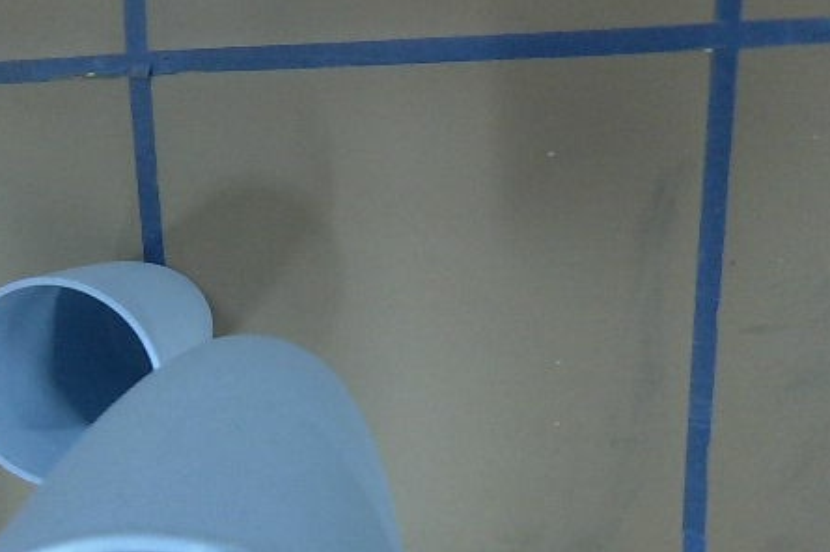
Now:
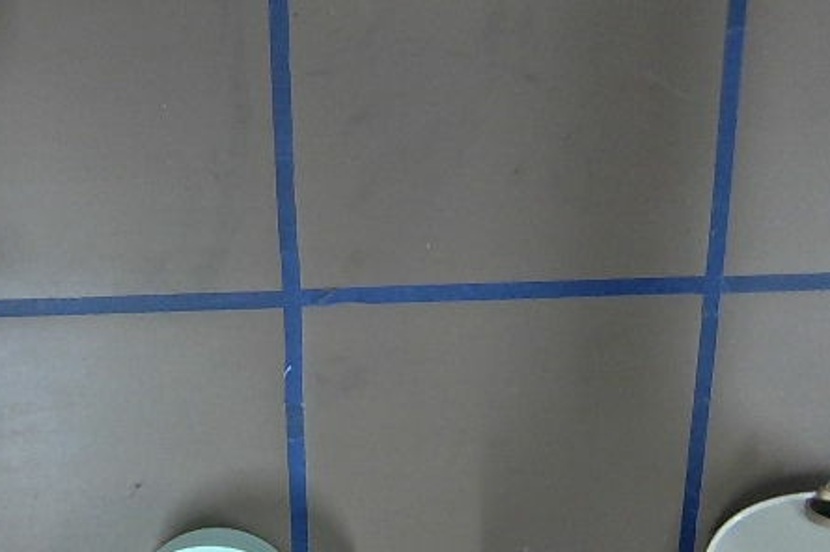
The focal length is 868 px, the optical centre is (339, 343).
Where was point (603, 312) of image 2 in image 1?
out of view
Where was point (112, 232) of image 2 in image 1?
[481, 496]
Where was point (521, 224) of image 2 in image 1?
out of view
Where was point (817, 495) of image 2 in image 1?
out of view
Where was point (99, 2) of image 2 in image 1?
[491, 248]
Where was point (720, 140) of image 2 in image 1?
out of view
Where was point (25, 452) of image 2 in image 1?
out of view
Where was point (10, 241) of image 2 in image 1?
hidden
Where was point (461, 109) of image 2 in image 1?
out of view
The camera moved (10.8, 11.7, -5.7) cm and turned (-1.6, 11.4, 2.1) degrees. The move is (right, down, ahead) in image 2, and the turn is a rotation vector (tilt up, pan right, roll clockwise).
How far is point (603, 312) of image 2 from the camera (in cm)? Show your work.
In image 1: out of view, so can't triangulate
Estimated depth ~ 48.4 cm
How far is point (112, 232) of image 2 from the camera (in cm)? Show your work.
In image 1: (481, 496)
Lens distortion: small
With the camera's turn undone = (481, 496) rotated by (1.6, -11.4, -2.1) degrees = (312, 467)
Disparity in y = 467 - 232 = 235 px
Pixels from centre = 467 - 343 = 124 px
Depth = (focal length * move down - pixels from centre * move ahead) / disparity = (868 * 11.7 - 124 * (-5.7)) / 235 = (10155.6 - (-706.8)) / 235 = 10862.4 / 235 = 46.2 cm
